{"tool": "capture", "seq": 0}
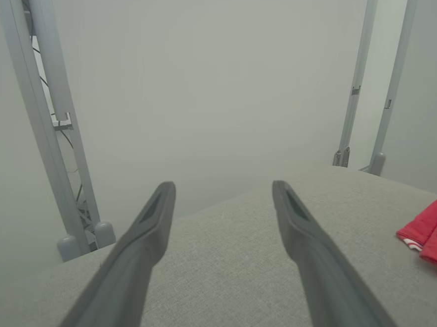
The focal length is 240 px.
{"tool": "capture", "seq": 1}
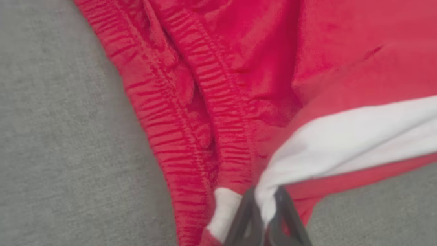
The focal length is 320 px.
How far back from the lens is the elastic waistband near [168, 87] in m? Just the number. 0.147
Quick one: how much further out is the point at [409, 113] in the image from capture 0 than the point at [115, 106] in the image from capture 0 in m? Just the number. 0.330
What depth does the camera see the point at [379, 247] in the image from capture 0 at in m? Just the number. 0.290
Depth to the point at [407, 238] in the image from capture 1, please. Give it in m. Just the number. 0.154
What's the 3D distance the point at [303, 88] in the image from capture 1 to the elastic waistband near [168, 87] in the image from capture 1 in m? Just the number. 0.062
